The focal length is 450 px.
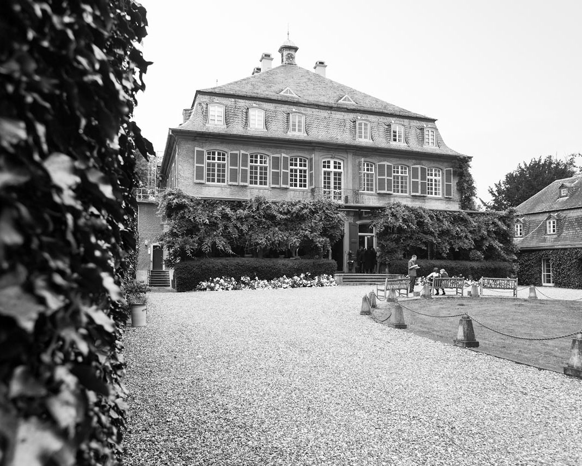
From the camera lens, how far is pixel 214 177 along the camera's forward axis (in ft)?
85.7

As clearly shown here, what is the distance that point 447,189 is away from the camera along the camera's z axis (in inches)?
1190

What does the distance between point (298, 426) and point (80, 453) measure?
320 cm

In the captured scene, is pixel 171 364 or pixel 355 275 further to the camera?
pixel 355 275

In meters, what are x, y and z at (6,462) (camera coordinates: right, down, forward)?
(-0.58, 0.47, 0.92)

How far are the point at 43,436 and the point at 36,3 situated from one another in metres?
1.01

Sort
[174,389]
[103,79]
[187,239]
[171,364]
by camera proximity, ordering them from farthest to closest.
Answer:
[187,239]
[171,364]
[174,389]
[103,79]

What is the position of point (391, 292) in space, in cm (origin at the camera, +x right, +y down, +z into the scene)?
(314, 186, 1406)

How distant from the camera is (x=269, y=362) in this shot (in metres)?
6.71

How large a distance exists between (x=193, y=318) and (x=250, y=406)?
6.79m

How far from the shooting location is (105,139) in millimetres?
1592

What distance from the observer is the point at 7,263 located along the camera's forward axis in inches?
37.1

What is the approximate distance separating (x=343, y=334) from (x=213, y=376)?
3.92 metres

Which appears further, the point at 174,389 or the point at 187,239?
the point at 187,239

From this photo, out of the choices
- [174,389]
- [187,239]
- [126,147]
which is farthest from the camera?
[187,239]

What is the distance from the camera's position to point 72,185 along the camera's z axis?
1248 mm

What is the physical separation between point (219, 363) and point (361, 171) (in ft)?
76.4

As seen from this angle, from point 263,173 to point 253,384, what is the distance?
73.1ft

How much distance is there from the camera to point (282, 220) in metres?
23.4

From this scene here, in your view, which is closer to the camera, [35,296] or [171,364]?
[35,296]

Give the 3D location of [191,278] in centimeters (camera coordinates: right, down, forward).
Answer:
(-445, 204, 2023)

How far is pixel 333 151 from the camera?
92.2 ft

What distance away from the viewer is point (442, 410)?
4781mm
